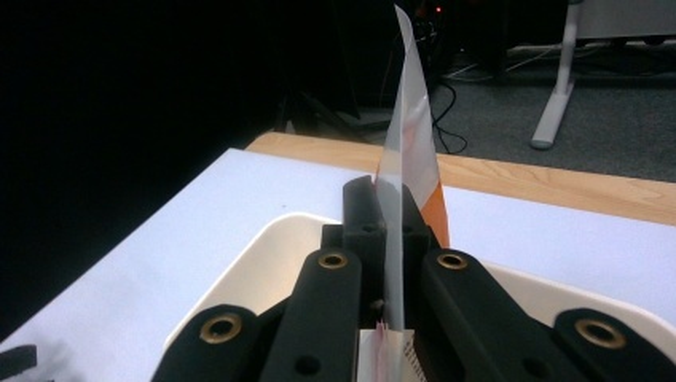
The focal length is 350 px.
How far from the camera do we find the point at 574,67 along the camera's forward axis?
5.560 ft

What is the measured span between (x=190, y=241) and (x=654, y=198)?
1.593 ft

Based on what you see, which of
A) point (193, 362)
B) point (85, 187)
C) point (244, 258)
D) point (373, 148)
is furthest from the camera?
point (85, 187)

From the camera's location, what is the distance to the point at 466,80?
1.899 m

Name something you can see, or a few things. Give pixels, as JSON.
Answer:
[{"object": "packet", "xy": [410, 136]}]

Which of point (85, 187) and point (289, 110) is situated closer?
point (85, 187)

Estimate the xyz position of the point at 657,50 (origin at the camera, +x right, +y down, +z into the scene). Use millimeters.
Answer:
(1509, -663, 1627)

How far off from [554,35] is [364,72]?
1057 mm

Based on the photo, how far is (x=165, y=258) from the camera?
0.399 meters

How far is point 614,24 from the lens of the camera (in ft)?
3.997

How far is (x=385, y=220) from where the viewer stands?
88 millimetres

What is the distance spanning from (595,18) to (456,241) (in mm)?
1392

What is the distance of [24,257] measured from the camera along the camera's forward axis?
0.830 meters

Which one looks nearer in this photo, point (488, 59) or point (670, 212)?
point (670, 212)

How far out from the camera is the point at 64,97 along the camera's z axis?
855 millimetres

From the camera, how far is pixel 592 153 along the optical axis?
1.265m

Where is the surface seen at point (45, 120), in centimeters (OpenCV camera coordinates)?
(-70.4, -17.0, 82.9)

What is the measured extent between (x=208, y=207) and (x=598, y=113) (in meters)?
1.612
